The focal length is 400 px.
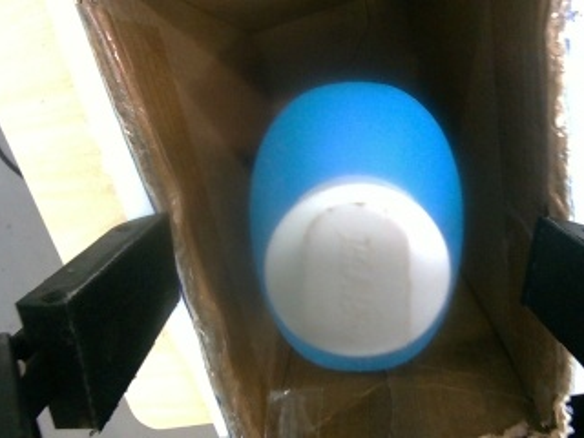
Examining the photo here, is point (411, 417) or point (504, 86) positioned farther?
point (411, 417)

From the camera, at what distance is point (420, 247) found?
0.063 metres

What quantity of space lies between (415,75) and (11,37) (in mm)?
275

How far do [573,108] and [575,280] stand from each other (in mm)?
202

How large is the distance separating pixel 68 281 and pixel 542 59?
10.3 cm

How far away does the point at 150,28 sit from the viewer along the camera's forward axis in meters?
0.109

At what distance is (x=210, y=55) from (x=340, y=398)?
0.443 feet

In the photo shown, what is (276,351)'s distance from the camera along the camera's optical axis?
15.5 centimetres

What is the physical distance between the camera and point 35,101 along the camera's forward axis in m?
0.294

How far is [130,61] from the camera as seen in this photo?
97mm

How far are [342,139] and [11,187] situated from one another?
1232 millimetres

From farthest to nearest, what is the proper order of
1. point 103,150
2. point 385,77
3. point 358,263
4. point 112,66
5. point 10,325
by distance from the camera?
point 10,325 → point 103,150 → point 385,77 → point 112,66 → point 358,263

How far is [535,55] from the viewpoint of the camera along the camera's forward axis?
0.085 meters

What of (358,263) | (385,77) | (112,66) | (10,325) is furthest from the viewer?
(10,325)

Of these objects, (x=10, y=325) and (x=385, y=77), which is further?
(x=10, y=325)

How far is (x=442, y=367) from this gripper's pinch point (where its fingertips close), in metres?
0.064

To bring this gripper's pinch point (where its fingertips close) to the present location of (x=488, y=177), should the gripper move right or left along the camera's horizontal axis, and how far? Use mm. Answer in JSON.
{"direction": "right", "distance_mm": 49}

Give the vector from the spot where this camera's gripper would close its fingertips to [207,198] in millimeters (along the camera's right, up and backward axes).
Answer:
(-41, 14, -12)

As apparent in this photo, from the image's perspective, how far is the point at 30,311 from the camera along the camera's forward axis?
6.3cm

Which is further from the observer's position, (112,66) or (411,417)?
(411,417)

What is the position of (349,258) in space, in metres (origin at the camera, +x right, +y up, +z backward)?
(0.009, -0.006, -0.064)

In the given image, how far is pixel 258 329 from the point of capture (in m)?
0.143

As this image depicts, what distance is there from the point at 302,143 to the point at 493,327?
107 millimetres

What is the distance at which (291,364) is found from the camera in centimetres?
15.1

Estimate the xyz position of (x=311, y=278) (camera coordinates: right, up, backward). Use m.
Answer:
(0.003, -0.010, -0.066)

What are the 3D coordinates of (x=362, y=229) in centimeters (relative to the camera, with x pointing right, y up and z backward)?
(1.1, -0.2, -6.2)

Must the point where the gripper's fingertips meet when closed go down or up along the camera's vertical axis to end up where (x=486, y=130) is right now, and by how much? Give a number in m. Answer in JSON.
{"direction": "up", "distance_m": 0.036}
